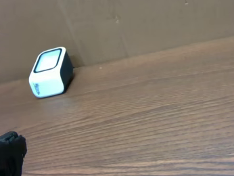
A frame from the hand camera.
How wide should I open the fingers to get around the scanner at 51,73? Answer: 12.1 cm
Please tell me the depth of the scanner at 51,73 as seen from the camera. Answer: 55.0 cm
